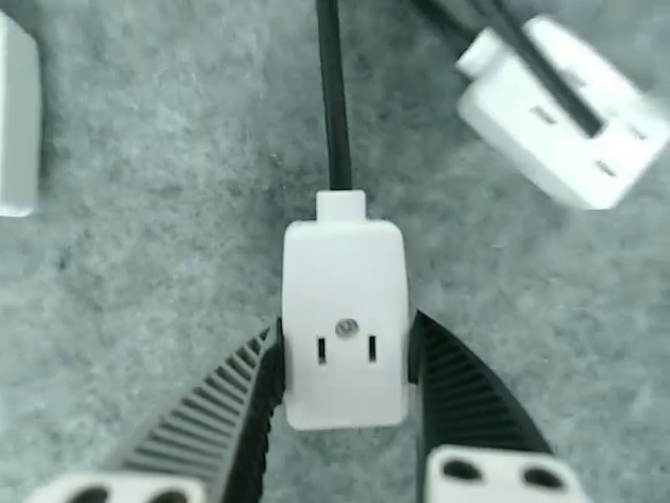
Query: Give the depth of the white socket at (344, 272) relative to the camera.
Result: 112 millimetres
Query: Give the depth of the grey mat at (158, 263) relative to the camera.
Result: 140 millimetres
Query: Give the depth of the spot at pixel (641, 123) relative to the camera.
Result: 123 millimetres
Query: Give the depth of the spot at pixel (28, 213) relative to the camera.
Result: 128 millimetres
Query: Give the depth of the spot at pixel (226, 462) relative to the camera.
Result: 78 millimetres
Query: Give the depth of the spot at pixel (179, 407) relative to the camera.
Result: 91 millimetres
